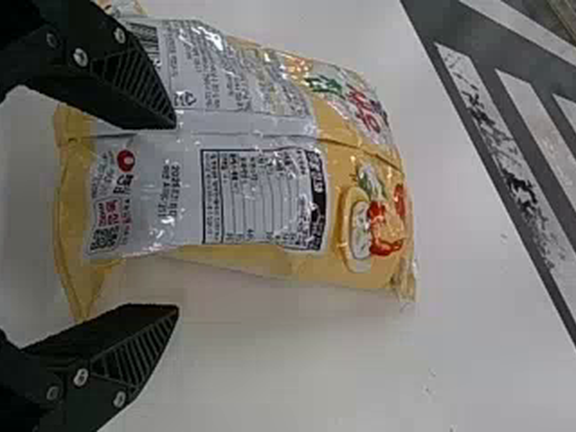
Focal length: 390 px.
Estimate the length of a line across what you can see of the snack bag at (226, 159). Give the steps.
Actual size ≈ 19.9 cm
Edge pixels: (61, 169), (397, 149)
Size in the image = √((397 − 61)² + (169 − 149)²) = 337 px
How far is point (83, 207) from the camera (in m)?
0.168
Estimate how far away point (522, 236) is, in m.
2.019
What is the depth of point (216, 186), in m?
0.179
